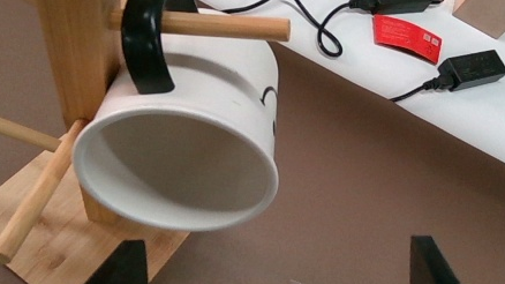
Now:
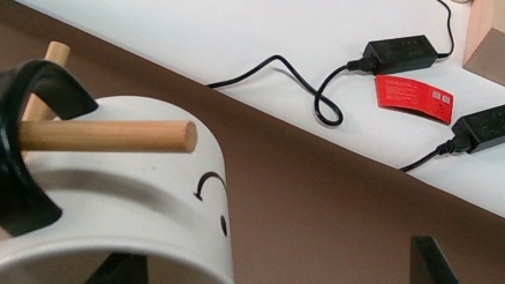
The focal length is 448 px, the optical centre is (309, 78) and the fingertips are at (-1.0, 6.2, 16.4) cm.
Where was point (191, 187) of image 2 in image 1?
[260, 93]
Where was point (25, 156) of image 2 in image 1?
[162, 37]
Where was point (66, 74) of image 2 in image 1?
out of view
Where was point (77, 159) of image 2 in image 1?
[189, 47]
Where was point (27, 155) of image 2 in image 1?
[162, 36]
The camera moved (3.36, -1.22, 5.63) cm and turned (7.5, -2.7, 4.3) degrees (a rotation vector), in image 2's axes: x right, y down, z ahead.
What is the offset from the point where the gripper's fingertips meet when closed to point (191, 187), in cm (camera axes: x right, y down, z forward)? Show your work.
In image 1: (260, 93)
Lens distortion: small
Corrected for the turn = (260, 93) rotated by (-7.5, 2.7, -4.3) degrees = (284, 155)
Disparity in x = 284 - 191 = 93 px
Pixels from centre = 284 - 309 = -25 px
Depth = (focal length * move right - pixels from centre * move ahead) / disparity = (448 * 3.36 - (-25) * 5.63) / 93 = (1505.28 - (-140.75)) / 93 = 1646.03 / 93 = 17.7 cm
Right of the camera = (x - centre x) * depth / focal length = (191 - 309) * 17.7 / 448 = -4.7 cm
Down from the camera = (y - centre y) * depth / focal length = (187 - 78) * 17.7 / 448 = 4.3 cm
Offset = (right, down, depth) - fingertips = (-4.7, 4.3, 17.7) - (-1.0, 6.2, 16.4) = (-3.7, -1.9, 1.3) cm
If I closed now, would that point be between the fingertips? no
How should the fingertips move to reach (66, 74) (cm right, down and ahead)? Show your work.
In image 1: out of view, so can't triangulate
Depth ~ 15.9 cm
Right of the camera = (x - centre x) * depth / focal length = (66 - 309) * 15.9 / 448 = -8.6 cm
Down from the camera = (y - centre y) * depth / focal length = (74 - 78) * 15.9 / 448 = -0.1 cm
Offset = (right, down, depth) - fingertips = (-8.6, -0.1, 15.9) - (-1.0, 6.2, 16.4) = (-7.6, -6.3, -0.5) cm
If I closed now, would that point be between the fingertips? no
